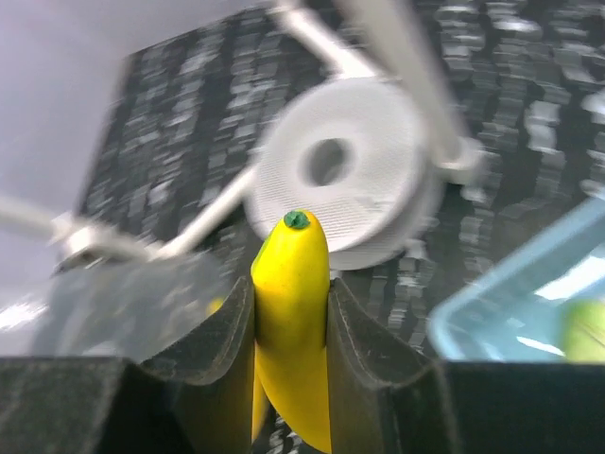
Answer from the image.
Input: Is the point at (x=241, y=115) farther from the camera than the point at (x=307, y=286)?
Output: yes
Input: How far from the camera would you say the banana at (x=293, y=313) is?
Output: Roughly 122 millimetres from the viewpoint.
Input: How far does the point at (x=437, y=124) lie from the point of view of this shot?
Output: I'd say 320 millimetres.
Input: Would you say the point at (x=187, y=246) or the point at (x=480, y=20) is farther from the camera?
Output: The point at (x=187, y=246) is further.
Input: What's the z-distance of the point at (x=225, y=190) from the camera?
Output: Somewhere near 589 millimetres.
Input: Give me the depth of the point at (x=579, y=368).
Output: 33 millimetres or so.
